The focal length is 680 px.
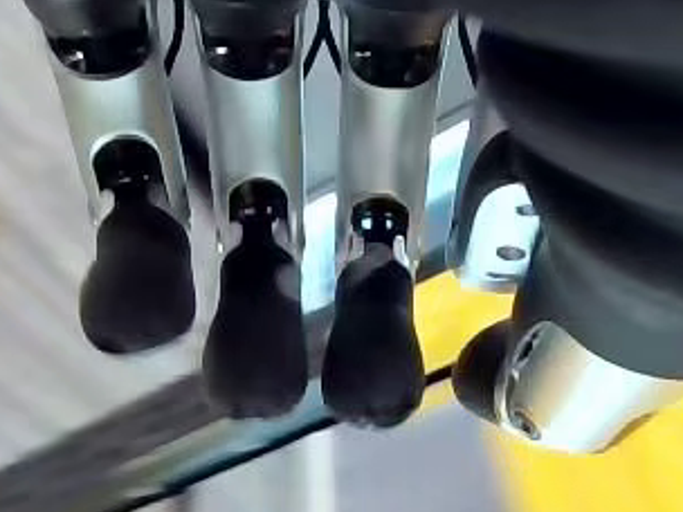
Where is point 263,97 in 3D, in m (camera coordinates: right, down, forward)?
(-0.014, -0.028, 0.127)

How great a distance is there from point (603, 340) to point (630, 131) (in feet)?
0.129

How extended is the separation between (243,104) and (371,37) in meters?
0.027

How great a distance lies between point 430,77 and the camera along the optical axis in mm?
124

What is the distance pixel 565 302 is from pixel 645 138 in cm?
3.7

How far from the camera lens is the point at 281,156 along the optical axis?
135 mm

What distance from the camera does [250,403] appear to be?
4.55 inches

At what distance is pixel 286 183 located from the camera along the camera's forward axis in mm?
142

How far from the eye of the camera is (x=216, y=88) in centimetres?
12.7

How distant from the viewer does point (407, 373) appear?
0.115 metres

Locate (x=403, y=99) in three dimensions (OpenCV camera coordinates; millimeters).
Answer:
(11, -28, 126)

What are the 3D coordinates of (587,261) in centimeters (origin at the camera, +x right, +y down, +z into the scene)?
(2.7, 0.1, 7.3)

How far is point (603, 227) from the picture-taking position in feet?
0.218

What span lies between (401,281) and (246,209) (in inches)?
1.32

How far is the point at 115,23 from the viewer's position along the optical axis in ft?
0.360

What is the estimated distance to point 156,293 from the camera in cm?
11.2
